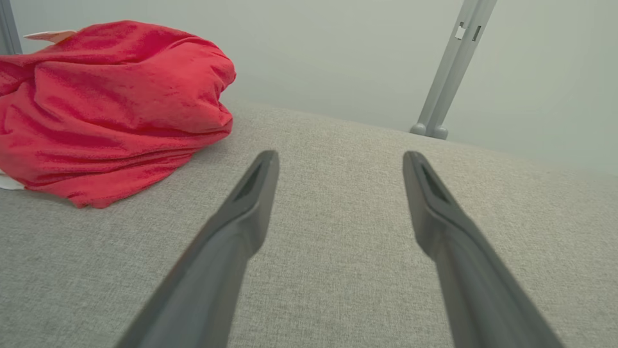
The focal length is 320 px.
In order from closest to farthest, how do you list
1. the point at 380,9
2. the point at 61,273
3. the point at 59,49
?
the point at 61,273 < the point at 59,49 < the point at 380,9

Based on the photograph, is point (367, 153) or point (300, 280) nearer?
point (300, 280)

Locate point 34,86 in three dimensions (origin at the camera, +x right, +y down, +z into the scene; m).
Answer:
(-0.224, -0.071, 0.256)

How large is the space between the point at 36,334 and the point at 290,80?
60.0 centimetres

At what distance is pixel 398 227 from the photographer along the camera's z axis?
0.914 ft

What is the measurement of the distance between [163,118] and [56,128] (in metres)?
0.07

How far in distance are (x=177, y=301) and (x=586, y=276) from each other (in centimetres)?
35.1

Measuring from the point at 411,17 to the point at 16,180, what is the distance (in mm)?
630

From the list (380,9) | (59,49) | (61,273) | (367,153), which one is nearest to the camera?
(61,273)

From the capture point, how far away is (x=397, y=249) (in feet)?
0.85

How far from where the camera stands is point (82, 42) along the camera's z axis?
268 mm

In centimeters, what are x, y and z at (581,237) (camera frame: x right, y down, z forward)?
(28.4, 6.8, 31.0)

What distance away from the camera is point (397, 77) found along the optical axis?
662 millimetres

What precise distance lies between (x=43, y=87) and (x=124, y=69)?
2.45 inches

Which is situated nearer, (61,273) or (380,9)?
(61,273)

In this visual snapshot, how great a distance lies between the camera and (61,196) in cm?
24.3

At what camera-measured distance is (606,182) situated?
0.42m

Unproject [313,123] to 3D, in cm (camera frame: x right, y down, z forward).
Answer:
(0.6, -6.6, 40.7)

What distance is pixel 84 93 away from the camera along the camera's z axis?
25.2 centimetres

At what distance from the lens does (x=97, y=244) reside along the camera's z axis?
226 mm

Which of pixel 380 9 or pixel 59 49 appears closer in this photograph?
pixel 59 49

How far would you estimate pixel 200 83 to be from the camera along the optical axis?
27.1 centimetres

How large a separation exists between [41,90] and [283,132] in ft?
0.73
